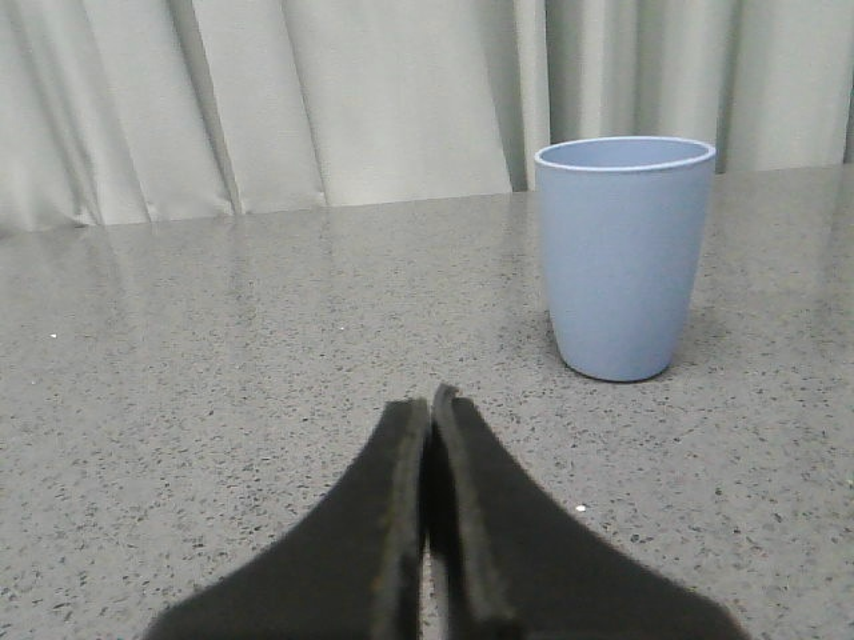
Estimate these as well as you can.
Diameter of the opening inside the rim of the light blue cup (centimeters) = 7.5
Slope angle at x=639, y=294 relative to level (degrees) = 82
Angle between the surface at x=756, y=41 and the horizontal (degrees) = 88
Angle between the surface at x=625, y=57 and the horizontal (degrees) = 89
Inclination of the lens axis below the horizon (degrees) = 24
